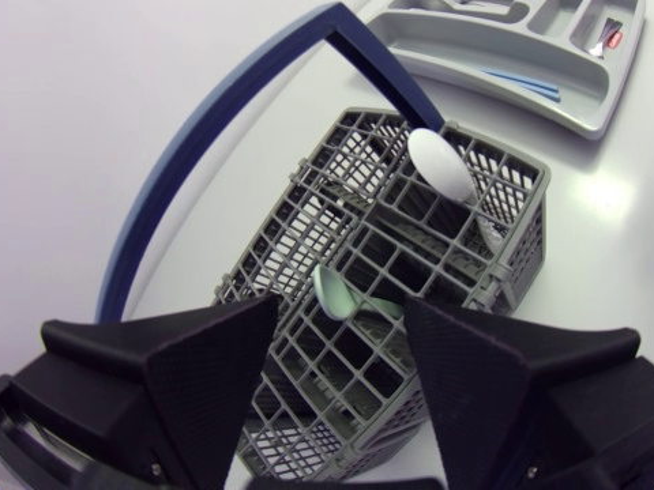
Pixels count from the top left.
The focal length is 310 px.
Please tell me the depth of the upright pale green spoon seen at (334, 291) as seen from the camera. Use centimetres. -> 13.6 cm.
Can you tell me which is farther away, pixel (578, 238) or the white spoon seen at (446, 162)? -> Pixel (578, 238).
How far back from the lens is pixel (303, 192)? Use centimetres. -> 20.7 cm.
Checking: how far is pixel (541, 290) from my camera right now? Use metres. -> 0.185 m.
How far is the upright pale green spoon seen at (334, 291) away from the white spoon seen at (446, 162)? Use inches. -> 2.9 in.
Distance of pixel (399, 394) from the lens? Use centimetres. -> 11.2 cm.
